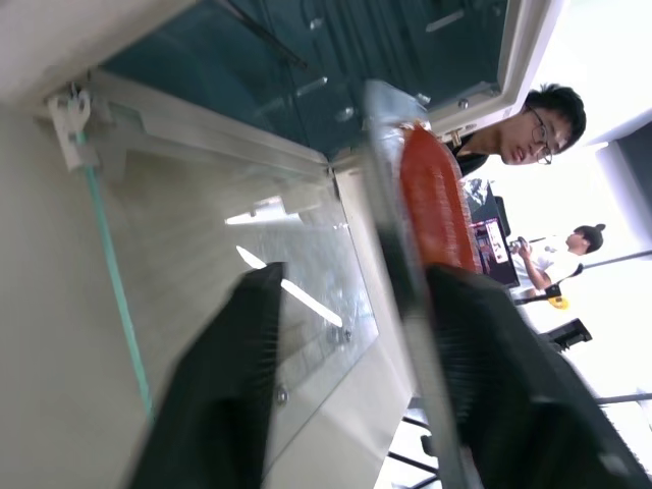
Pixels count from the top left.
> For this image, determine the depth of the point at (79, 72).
13 centimeters
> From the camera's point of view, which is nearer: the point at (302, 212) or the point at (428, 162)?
the point at (428, 162)
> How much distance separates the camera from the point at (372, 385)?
34 centimeters
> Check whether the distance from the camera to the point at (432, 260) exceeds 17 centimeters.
nope
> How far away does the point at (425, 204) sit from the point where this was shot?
12 centimeters
